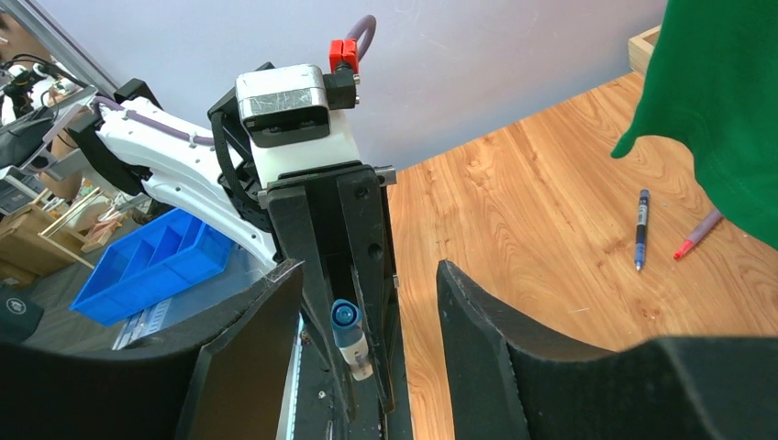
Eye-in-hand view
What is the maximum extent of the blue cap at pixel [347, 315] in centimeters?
2.2 cm
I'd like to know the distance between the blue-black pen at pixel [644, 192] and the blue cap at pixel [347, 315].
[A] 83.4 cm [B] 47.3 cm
[B]
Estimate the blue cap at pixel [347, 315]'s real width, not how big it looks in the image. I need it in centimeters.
1.3 cm
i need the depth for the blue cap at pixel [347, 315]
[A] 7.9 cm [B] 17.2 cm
[B]
